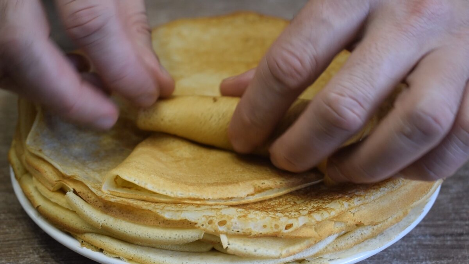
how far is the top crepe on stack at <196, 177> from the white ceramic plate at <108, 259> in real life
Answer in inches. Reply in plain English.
The estimated distance from the top crepe on stack at <196, 177> to the white ceramic plate at <108, 259> is 2.3 inches.
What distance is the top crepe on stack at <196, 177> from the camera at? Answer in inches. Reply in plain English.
The top crepe on stack at <196, 177> has a depth from the camera of 12.3 inches.
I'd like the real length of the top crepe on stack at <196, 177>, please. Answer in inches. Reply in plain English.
A ruler laid along the top crepe on stack at <196, 177> would read about 8.0 inches.
